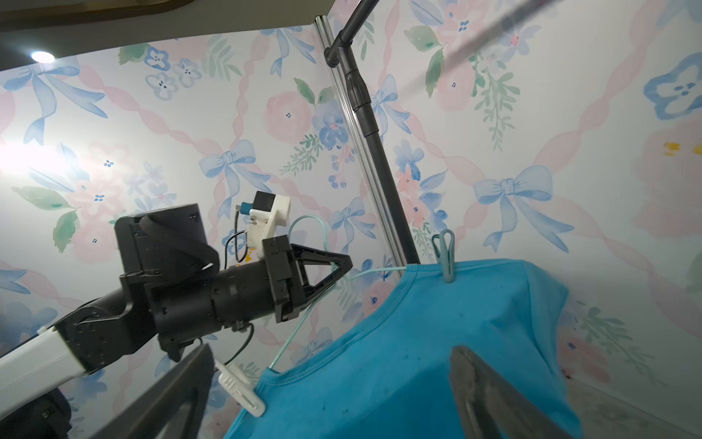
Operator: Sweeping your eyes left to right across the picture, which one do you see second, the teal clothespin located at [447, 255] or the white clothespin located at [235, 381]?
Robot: The teal clothespin.
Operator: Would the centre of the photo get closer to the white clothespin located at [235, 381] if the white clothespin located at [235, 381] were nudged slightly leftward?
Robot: No.
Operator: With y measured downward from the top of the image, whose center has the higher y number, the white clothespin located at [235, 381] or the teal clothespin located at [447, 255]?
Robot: The white clothespin.
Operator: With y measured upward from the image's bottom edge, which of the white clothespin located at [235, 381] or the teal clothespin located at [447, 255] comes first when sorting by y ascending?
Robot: The white clothespin.
